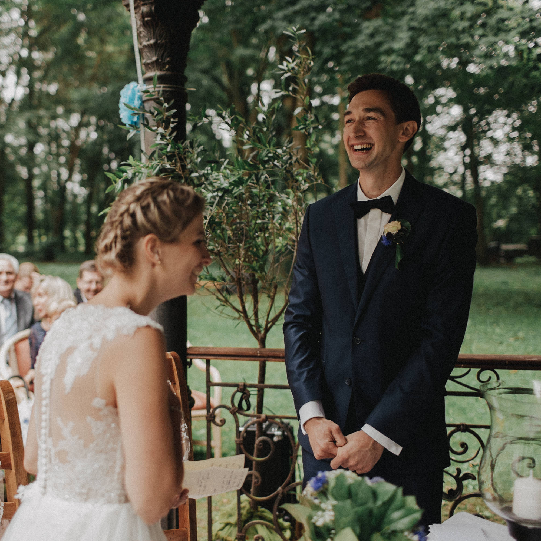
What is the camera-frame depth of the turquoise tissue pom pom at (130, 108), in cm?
248.4
